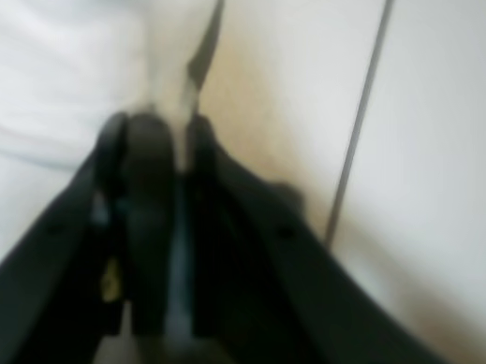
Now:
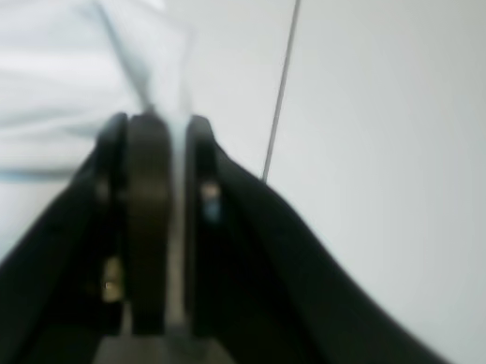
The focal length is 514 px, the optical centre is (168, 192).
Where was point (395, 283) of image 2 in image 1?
out of view
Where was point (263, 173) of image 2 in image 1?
[367, 123]
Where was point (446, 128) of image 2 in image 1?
out of view
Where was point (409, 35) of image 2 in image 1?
out of view
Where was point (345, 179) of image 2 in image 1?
out of view
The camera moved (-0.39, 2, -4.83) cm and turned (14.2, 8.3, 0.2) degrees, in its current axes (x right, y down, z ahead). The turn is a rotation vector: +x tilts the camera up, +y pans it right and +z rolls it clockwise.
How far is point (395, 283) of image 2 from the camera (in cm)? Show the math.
In image 1: out of view, so can't triangulate
Depth ≈ 16.3 cm
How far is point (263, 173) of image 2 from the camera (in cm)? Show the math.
In image 1: (367, 123)
Lens distortion: small
Without the rotation = (367, 123) rotated by (-14.2, -8.3, -0.2) degrees = (285, 251)
Disparity in y = 251 - 173 = 78 px
Pixels from centre = 251 - 192 = 59 px
Depth = (focal length × move down - pixels from centre × move ahead) / disparity = (514 × 2 - 59 × (-4.83)) / 78 = (1028 - (-284.97)) / 78 = 1312.97 / 78 = 16.8 cm
